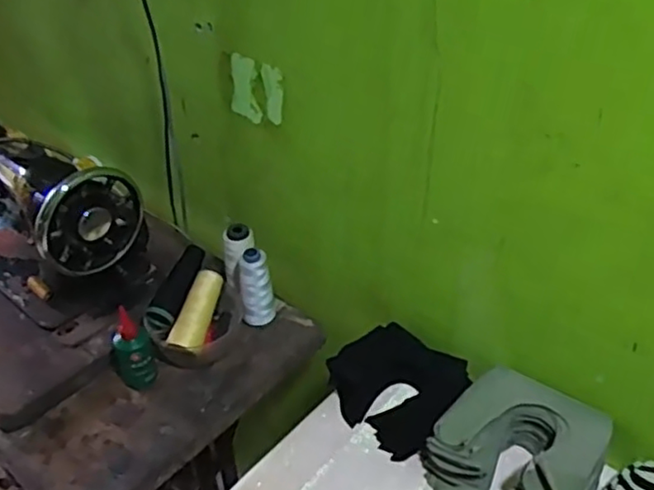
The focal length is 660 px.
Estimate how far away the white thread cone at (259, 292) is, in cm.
85.8
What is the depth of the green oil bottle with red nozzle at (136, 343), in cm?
79.1
